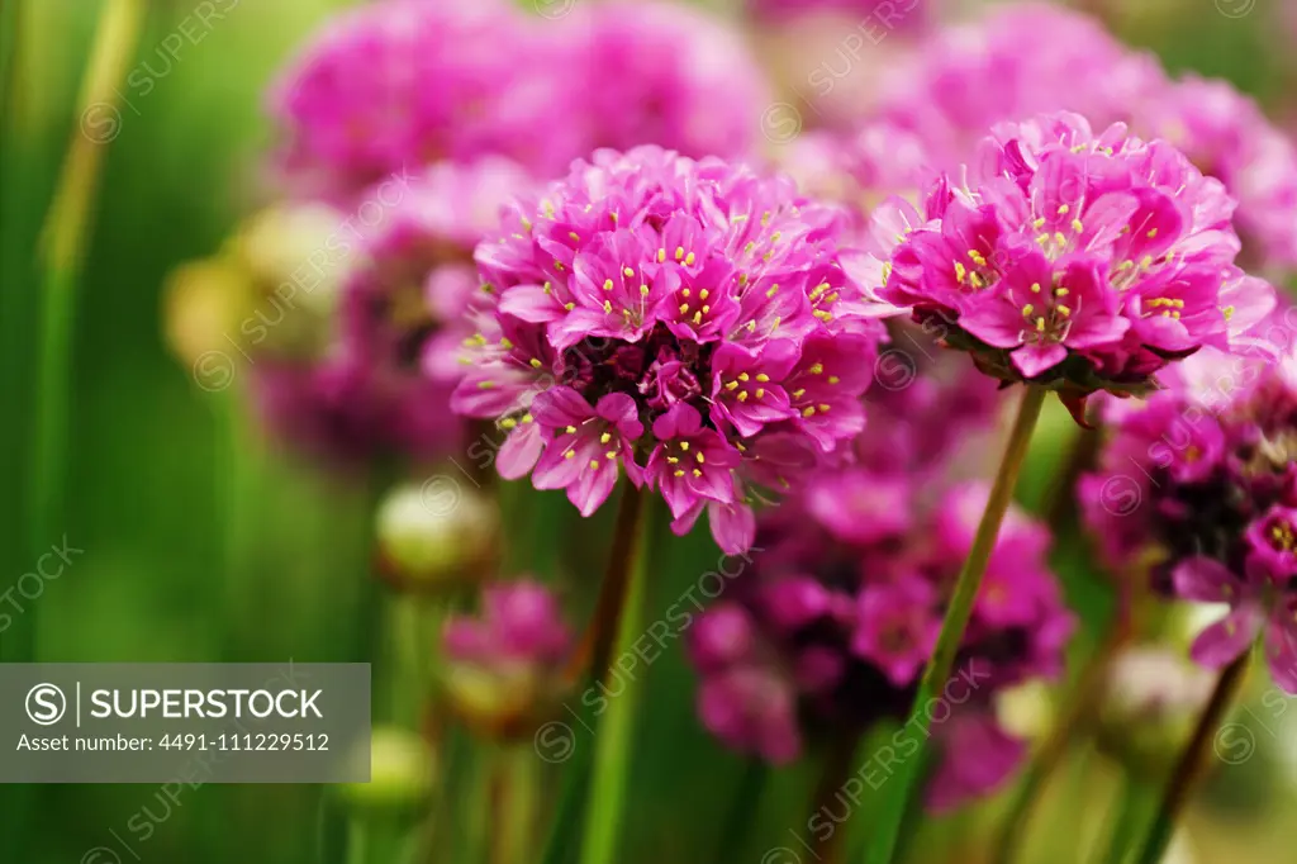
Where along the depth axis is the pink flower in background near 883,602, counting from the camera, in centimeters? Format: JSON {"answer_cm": 13.0}
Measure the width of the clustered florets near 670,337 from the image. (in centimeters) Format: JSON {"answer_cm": 2.3}
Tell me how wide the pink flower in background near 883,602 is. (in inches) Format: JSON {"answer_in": 0.9}
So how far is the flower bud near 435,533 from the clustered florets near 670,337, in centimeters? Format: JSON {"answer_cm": 3.6}
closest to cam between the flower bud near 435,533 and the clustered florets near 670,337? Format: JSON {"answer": "clustered florets"}
